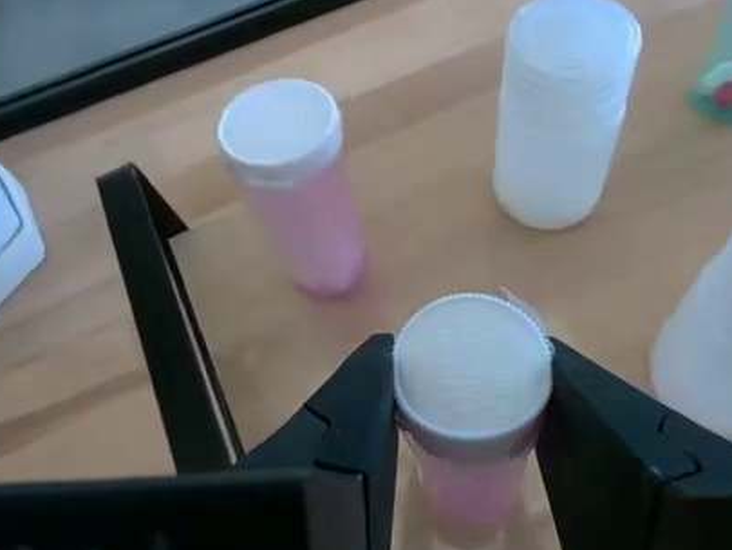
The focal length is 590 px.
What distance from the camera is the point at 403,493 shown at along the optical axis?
5.55 inches

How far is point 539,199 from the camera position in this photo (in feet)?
0.536

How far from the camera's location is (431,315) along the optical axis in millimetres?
98

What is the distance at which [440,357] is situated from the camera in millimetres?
93

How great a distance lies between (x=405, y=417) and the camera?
9.1 centimetres

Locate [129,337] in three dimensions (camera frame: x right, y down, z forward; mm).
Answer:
(-132, 35, 340)

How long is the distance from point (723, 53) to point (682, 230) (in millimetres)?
61

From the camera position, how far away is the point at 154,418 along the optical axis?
1.026ft

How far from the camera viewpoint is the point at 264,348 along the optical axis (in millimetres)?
168

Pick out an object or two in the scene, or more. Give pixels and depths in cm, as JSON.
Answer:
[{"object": "pink bottle", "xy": [467, 391], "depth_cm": 8.9}]

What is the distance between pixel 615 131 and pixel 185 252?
132 mm

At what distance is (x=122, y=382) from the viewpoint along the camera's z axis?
32.7cm

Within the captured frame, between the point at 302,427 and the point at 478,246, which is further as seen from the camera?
the point at 478,246

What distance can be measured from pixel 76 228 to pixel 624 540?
393 mm

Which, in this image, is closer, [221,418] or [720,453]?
[720,453]

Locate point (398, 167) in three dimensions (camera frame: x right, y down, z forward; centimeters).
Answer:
(1.1, -3.6, 19.5)

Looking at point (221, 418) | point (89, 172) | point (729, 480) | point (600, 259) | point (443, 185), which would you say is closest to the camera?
point (729, 480)
